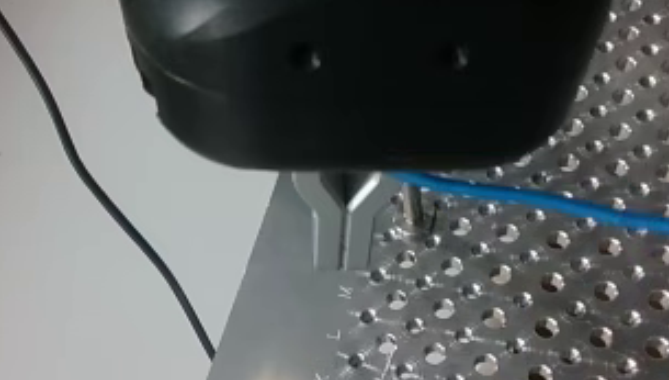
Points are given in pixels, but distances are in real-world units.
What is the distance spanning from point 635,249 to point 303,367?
0.14 metres

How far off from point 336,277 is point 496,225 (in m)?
0.07

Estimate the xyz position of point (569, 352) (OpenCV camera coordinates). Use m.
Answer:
(0.092, 0.064, 0.265)

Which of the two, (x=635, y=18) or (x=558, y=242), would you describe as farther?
(x=635, y=18)

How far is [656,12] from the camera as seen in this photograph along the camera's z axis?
0.34 m

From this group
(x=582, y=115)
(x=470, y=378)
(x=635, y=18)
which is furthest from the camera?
(x=635, y=18)

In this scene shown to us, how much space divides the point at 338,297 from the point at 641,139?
5.99 inches

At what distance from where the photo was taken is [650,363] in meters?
0.26

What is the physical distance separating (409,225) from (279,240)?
2.39 inches

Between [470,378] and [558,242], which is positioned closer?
[470,378]

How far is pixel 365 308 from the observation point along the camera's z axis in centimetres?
28.7

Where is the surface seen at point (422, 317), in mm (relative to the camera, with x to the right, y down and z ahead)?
(37, 54, 281)

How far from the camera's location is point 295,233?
31.3cm

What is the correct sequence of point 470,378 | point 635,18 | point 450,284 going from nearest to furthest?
point 470,378
point 450,284
point 635,18

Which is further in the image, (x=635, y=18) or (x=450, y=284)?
(x=635, y=18)

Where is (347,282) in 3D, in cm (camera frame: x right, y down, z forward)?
(0.6, 4.1, 29.5)

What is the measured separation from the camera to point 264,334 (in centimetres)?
28.8

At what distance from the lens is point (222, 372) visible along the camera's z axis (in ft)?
0.92

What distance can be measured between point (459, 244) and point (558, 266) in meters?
0.04

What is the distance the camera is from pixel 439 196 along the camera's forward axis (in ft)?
1.02

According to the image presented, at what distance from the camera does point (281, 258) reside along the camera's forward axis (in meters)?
0.31

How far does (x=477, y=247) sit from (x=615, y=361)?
2.75 inches

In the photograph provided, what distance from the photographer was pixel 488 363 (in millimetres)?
269
